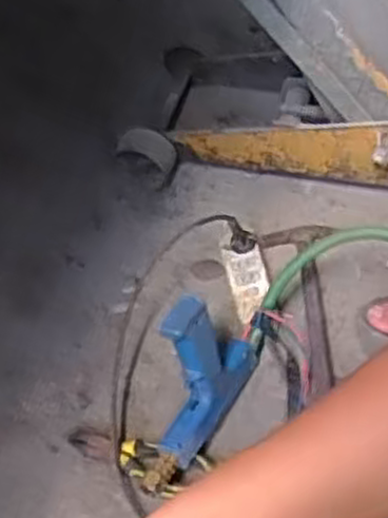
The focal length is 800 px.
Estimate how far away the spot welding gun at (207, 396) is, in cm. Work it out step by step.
Opposite edges: (186, 296), (186, 473)
Actual size ~ 20.6 cm
Size in the image = 473 - 296 = 177 px
Distance from the camera = focal length * actual size / size in the image = 800 * 20.6 / 177 = 93.1 cm
